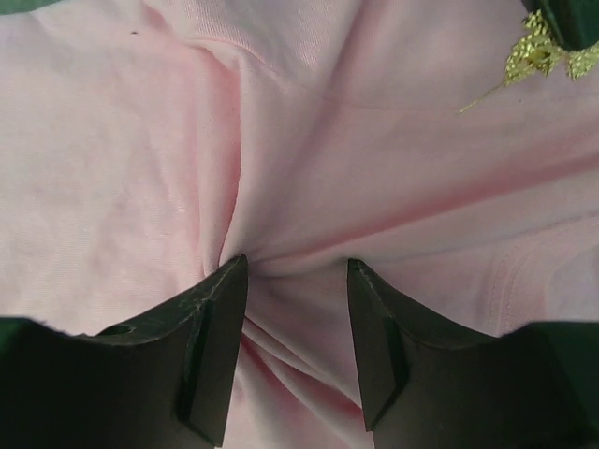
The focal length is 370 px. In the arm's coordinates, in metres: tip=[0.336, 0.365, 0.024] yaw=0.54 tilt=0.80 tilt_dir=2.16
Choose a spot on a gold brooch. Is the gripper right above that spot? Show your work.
Gold brooch: at (537, 51)
Going straight down, the gripper lands at: (294, 268)
Offset right in the image ≈ 0.068 m
Offset up in the image ≈ 0.068 m
Image right, in the arm's axes = (cos(yaw), sin(yaw)) = (cos(0.54), sin(0.54)) = (0.858, 0.514)
Image up, in the arm's axes = (-sin(yaw), cos(yaw)) = (-0.514, 0.858)
Move = offset right × image right + offset up × image up = 0.068 × (0.858, 0.514) + 0.068 × (-0.514, 0.858) = (0.023, 0.093) m
Goal = tip + move = (0.336, 0.365) + (0.023, 0.093) = (0.359, 0.458) m
Distance to move = √(0.023² + 0.093²) = 0.096 m
Lined up (within 0.02 m)? 0.096 ≥ 0.02, so no
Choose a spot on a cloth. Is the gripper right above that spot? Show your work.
Cloth: at (182, 136)
Going straight down, the gripper lands at: (294, 268)
Offset right in the image ≈ -0.045 m
Offset up in the image ≈ 0.053 m
Image right, in the arm's axes = (cos(yaw), sin(yaw)) = (cos(0.54), sin(0.54)) = (0.858, 0.514)
Image up, in the arm's axes = (-sin(yaw), cos(yaw)) = (-0.514, 0.858)
Move = offset right × image right + offset up × image up = -0.045 × (0.858, 0.514) + 0.053 × (-0.514, 0.858) = (-0.066, 0.022) m
Goal = tip + move = (0.336, 0.365) + (-0.066, 0.022) = (0.270, 0.387) m
Distance to move = √((-0.066)² + 0.022²) = 0.070 m
Lined up (within 0.02 m)? 0.070 ≥ 0.02, so no
